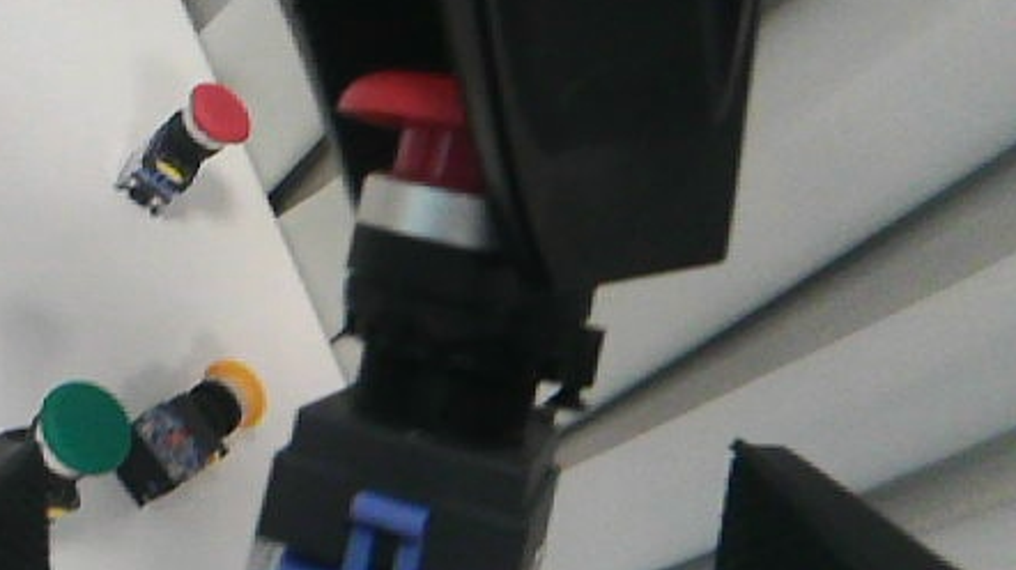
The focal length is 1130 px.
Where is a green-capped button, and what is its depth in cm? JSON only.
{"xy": [83, 421], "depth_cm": 44.0}
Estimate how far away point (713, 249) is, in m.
0.122
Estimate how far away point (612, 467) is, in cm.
55.9
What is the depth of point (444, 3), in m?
0.114
